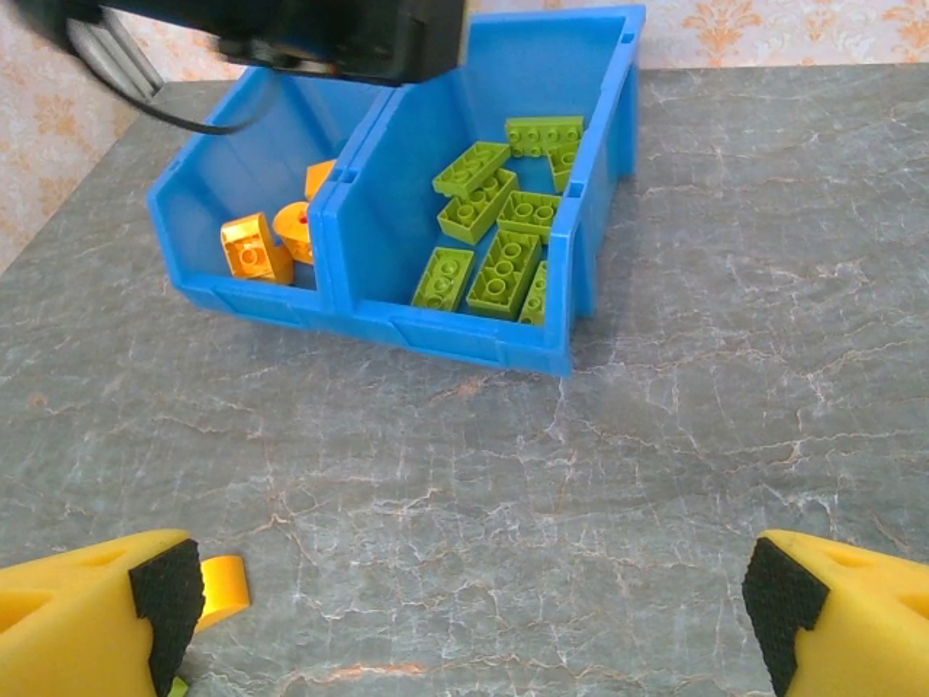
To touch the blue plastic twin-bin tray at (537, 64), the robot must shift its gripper 2.0 inches to the right, 3.0 inches up and 15.8 inches forward.
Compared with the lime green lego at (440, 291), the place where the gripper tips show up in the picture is lower.
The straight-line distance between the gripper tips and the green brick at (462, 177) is 14.7 inches.
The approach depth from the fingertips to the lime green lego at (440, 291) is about 12.4 inches.
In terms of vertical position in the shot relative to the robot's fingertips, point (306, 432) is further up.
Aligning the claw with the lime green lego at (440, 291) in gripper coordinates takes 0.9 inches to the left and 2.8 inches down.
